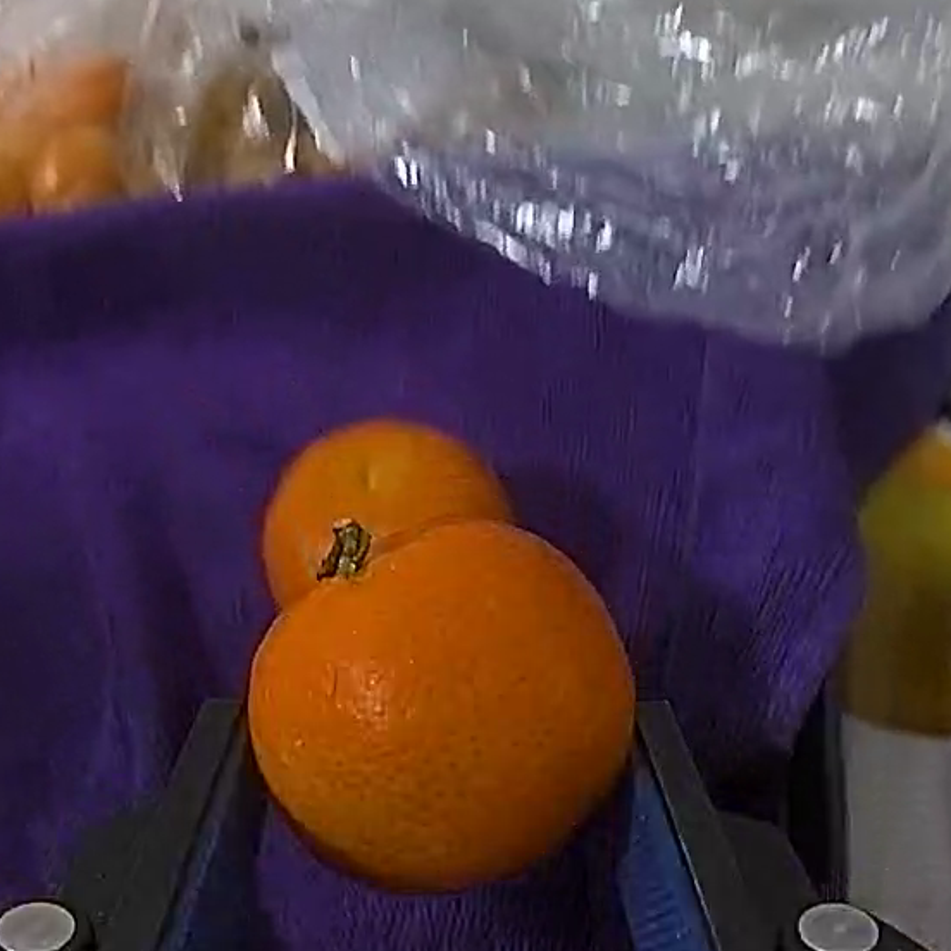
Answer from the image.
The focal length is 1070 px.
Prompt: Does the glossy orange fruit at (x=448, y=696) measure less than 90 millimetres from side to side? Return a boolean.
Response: true

